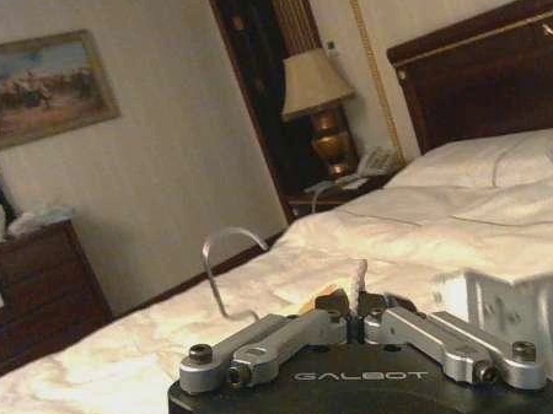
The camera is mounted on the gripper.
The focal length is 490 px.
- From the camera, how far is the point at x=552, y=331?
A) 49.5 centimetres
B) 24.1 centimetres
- B)
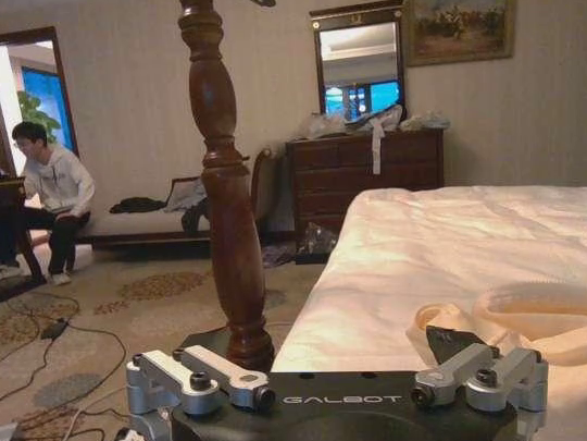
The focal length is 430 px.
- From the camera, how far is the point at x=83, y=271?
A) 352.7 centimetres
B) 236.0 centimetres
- A)
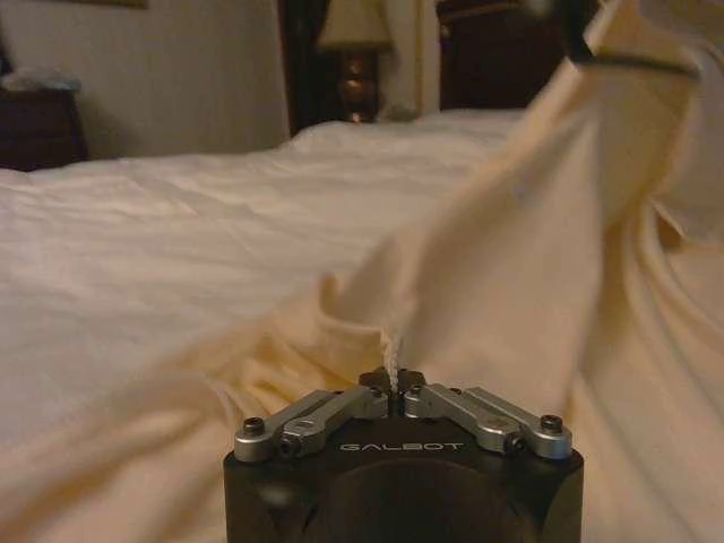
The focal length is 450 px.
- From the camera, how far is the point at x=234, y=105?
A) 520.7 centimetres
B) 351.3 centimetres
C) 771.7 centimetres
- B)
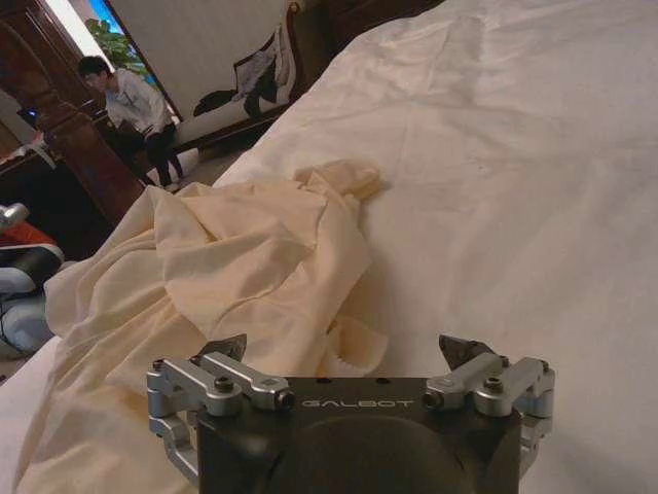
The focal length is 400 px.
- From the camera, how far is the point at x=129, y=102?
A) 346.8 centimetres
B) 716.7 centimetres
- A)
